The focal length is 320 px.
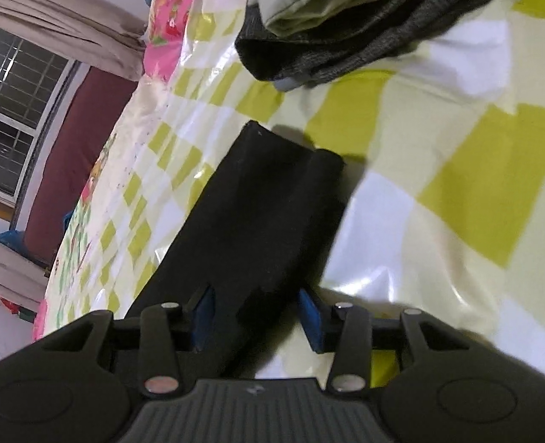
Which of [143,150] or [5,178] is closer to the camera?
[143,150]

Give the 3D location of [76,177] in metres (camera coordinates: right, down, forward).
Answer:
(-1.295, -0.293, 1.820)

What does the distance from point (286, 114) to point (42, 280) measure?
2490 millimetres

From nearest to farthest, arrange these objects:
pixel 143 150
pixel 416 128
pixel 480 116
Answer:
pixel 480 116, pixel 416 128, pixel 143 150

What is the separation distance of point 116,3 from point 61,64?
0.583 m

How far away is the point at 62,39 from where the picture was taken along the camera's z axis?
140.0 cm

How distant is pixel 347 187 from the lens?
144 millimetres

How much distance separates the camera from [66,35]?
1405 mm

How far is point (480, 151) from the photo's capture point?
98 mm

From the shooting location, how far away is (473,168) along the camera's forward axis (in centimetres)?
9.9

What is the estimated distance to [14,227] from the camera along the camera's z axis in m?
1.870

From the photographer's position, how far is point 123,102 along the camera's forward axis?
5.681 ft

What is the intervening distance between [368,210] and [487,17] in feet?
0.390

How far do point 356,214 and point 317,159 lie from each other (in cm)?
3.5

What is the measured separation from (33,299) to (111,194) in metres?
2.087

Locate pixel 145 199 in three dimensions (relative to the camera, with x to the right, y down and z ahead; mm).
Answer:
(-174, -30, 415)

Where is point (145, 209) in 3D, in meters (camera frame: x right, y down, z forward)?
(-0.167, -0.016, 0.399)

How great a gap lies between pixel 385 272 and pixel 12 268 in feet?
8.647

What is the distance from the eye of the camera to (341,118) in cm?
16.7

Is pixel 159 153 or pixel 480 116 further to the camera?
pixel 159 153

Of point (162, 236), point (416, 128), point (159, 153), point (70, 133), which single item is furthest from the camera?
point (70, 133)

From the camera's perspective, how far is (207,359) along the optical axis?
0.461ft

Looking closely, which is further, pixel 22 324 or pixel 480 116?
pixel 22 324
